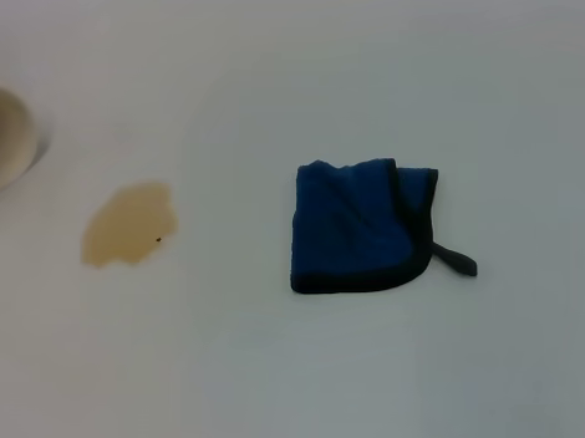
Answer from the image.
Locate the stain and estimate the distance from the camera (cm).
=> x=128, y=224, 60 cm
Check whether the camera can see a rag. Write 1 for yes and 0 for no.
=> 1
